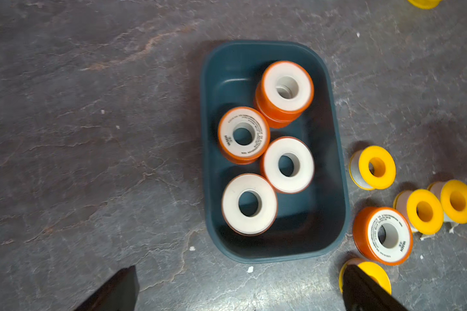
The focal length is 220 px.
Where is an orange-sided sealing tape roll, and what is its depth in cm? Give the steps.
Position in the image: (390, 253)
Edge pixels: (353, 236), (412, 236)
Span in pixels = 412 − 353 = 59 px
Actual span ≈ 7.7 cm
Distance from the camera = focal length × actual span ÷ span in pixels = 220 × 7.7 ÷ 59 = 28.7 cm
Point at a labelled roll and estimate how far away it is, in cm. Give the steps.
Position in the image: (250, 225)
Edge pixels: (221, 204), (277, 204)
Span in pixels = 277 − 221 = 56 px
Actual span ≈ 7.0 cm
Distance from the camera = focal length × actual span ÷ span in pixels = 220 × 7.0 ÷ 56 = 27.5 cm
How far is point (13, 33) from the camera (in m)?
0.30
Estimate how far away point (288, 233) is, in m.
0.29
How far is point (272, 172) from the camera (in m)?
0.28
